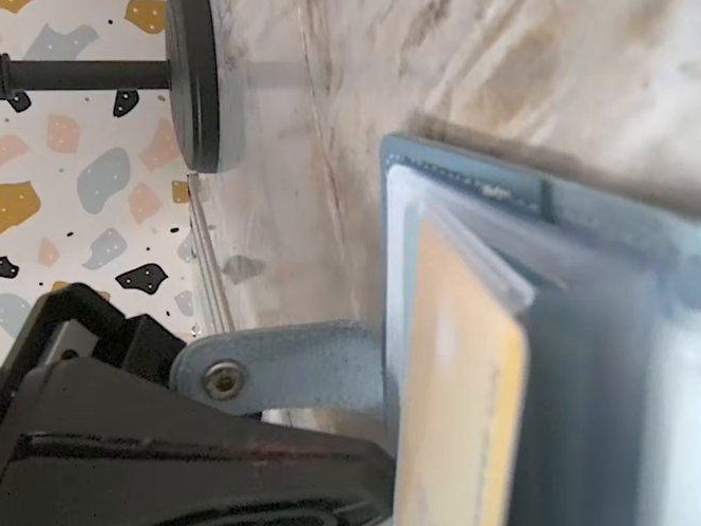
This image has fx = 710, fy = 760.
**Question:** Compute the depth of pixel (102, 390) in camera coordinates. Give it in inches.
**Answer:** 6.3 in

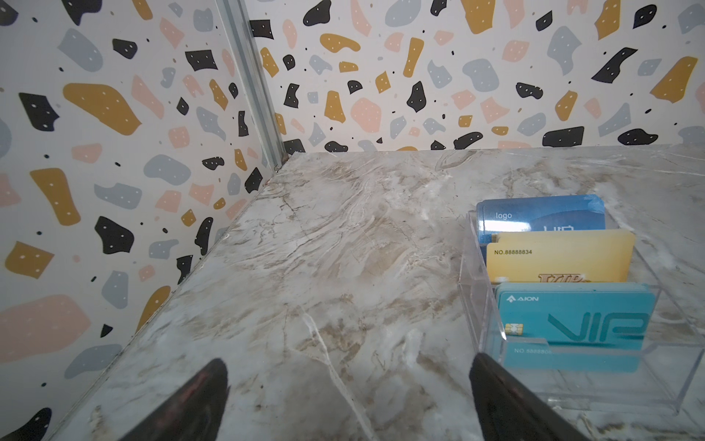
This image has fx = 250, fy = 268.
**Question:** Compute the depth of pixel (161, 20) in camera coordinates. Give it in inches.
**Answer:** 12.2 in

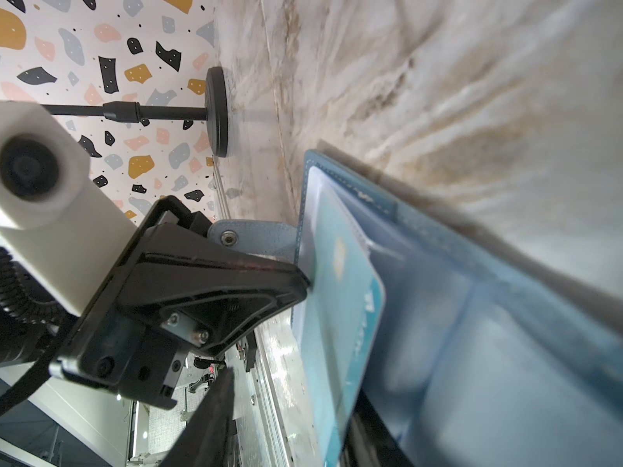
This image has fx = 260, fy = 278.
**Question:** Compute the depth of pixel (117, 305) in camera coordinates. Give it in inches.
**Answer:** 4.1 in

